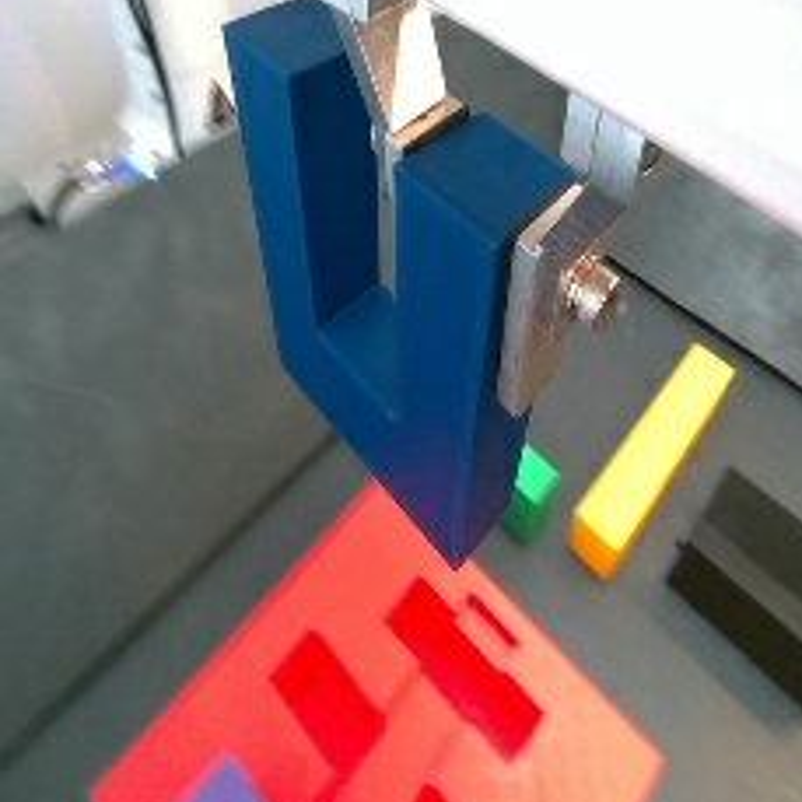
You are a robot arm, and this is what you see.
[request] longest dimension the long yellow bar
[reply] around 201 millimetres
[request] What distance is the green block from the camera at?
[reply] 420 millimetres from the camera.
